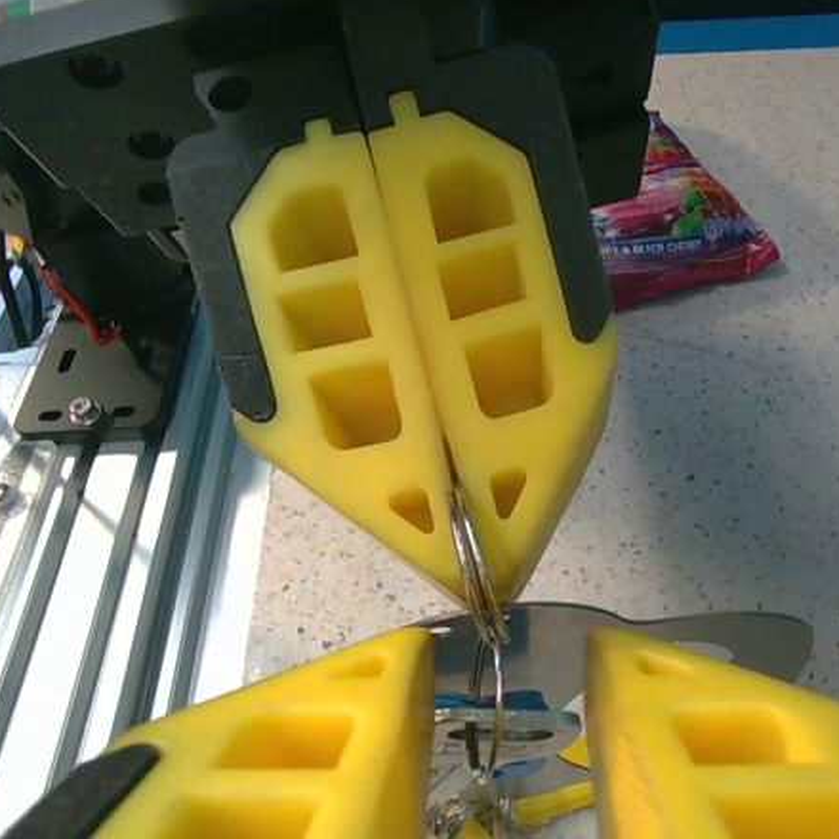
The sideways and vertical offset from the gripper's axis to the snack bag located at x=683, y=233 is 3.8 inches to the right and 1.2 inches down.
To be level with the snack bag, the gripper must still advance 12.9 inches.
